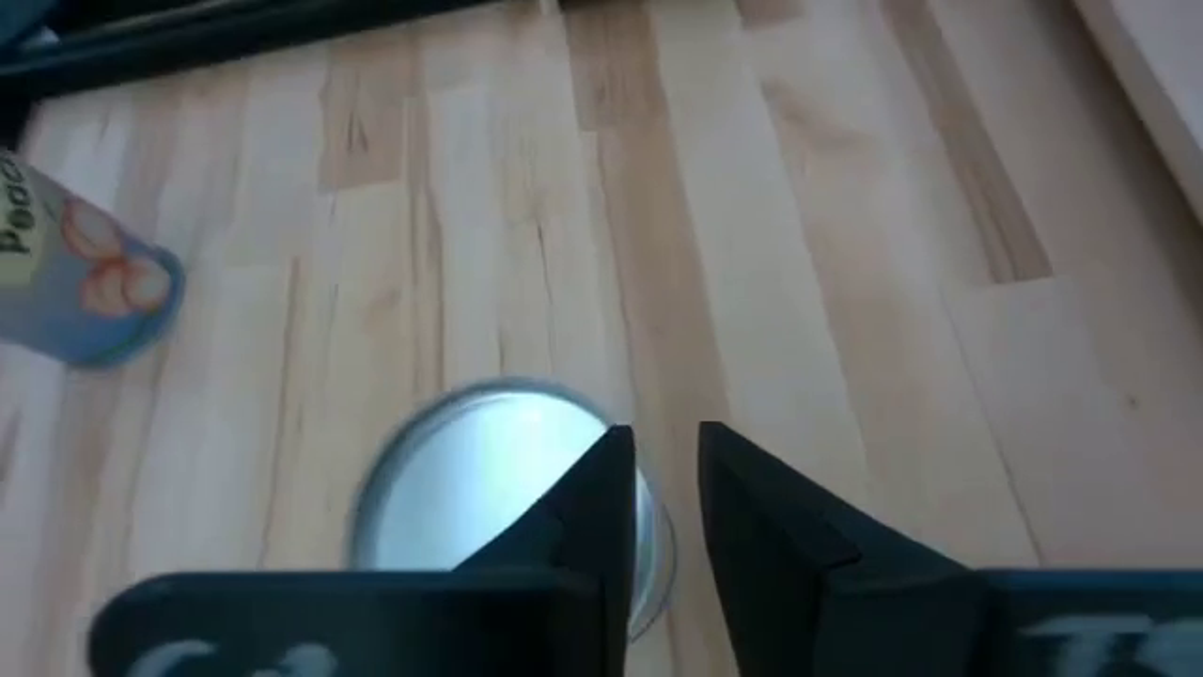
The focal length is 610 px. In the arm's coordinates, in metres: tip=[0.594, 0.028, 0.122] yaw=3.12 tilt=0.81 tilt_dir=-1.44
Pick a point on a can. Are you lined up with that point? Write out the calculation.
Can: at (89, 281)
Going straight down, the gripper lands at: (687, 540)
Gap right in the picture ≈ -0.233 m
Gap up in the picture ≈ 0.098 m
Picture right, in the arm's axes = (cos(yaw), sin(yaw)) = (cos(3.12), sin(3.12)) = (-1.000, 0.022)
Picture up, in the arm's axes = (-sin(yaw), cos(yaw)) = (-0.022, -1.000)
Move = gap right × picture right + gap up × picture up = -0.233 × (-1.000, 0.022) + 0.098 × (-0.022, -1.000) = (0.231, -0.103) m
Goal = tip + move = (0.594, 0.028) + (0.231, -0.103) = (0.825, -0.075) m
Distance to move = √(0.231² + (-0.103)²) = 0.253 m
Lined up (within 0.02 m)? 0.253 ≥ 0.02, so no
